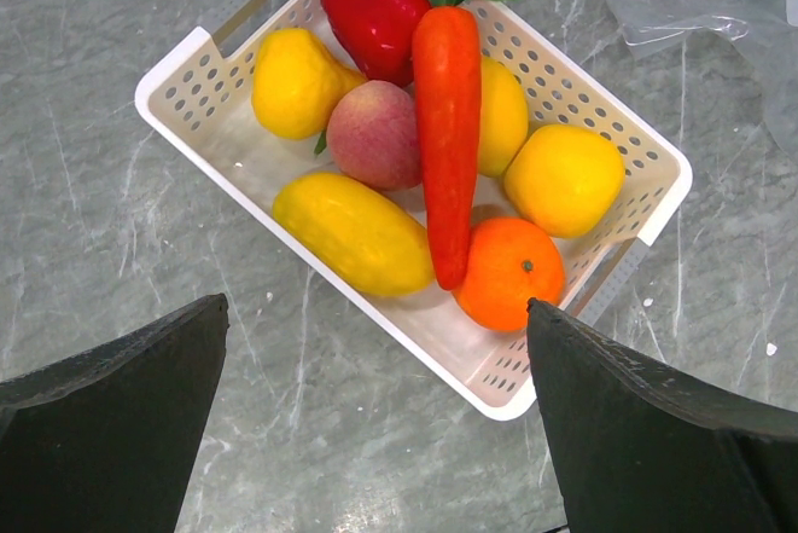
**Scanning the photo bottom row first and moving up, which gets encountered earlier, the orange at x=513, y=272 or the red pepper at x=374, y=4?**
the orange

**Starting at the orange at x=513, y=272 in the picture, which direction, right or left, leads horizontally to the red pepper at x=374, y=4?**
left

